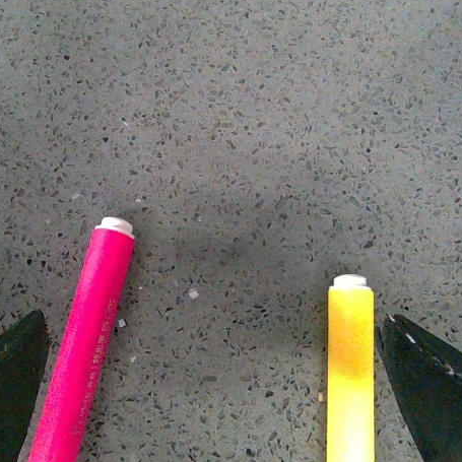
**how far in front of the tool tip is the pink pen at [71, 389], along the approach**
10 millimetres

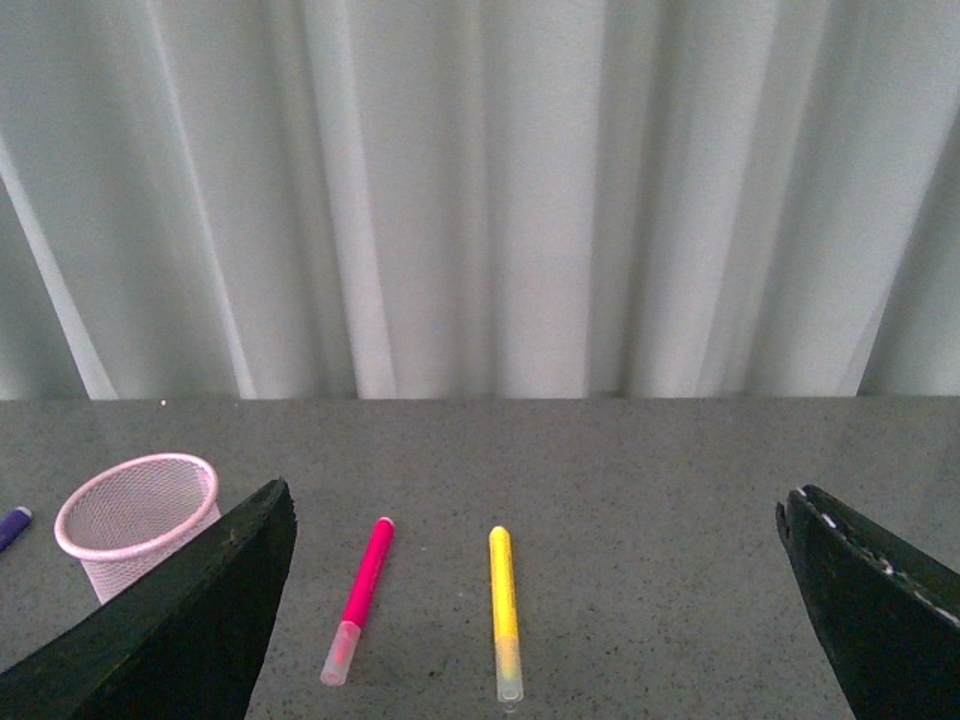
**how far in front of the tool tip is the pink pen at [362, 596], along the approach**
200 millimetres

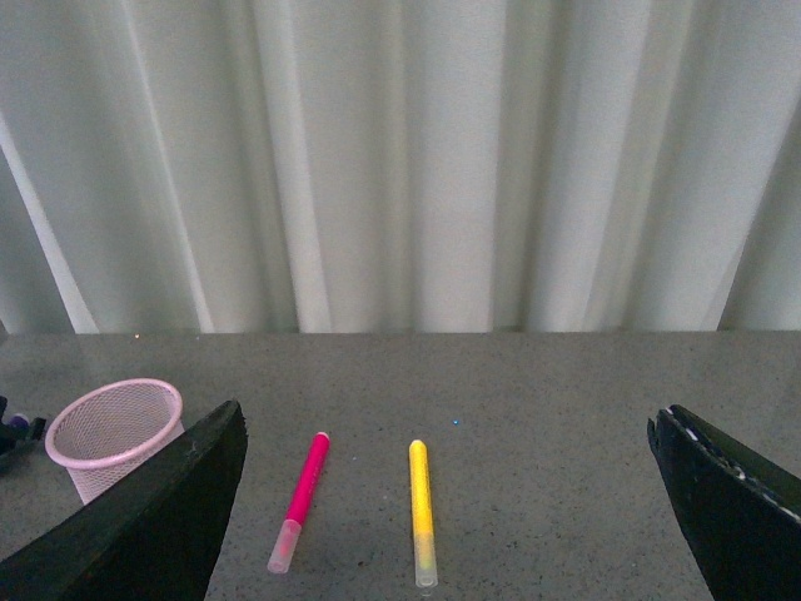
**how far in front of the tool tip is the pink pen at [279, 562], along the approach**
143 millimetres

